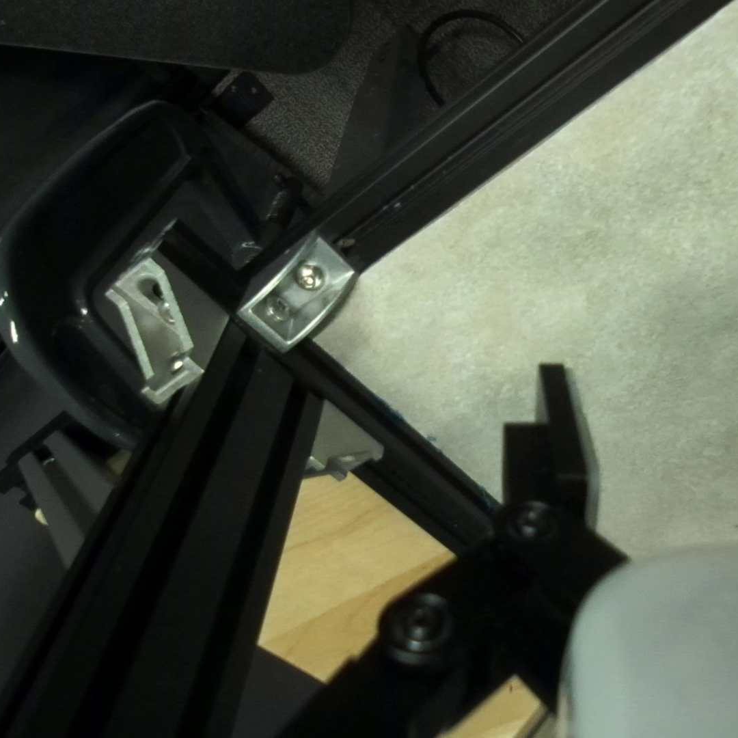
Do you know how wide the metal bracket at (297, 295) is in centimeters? 2.0 cm
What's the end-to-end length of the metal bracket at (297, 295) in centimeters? 3.5 cm
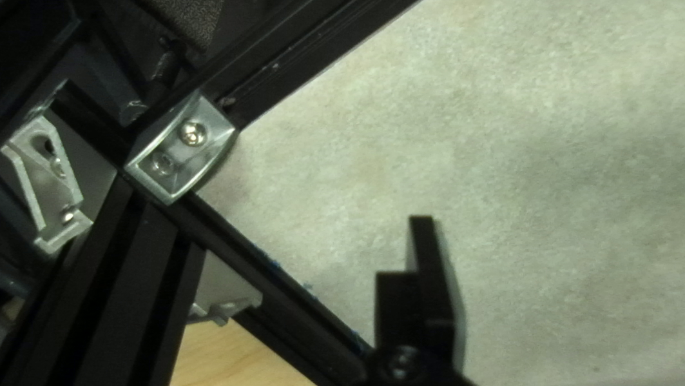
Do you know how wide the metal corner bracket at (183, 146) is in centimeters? 2.1 cm
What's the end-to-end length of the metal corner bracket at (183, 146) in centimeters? 3.5 cm
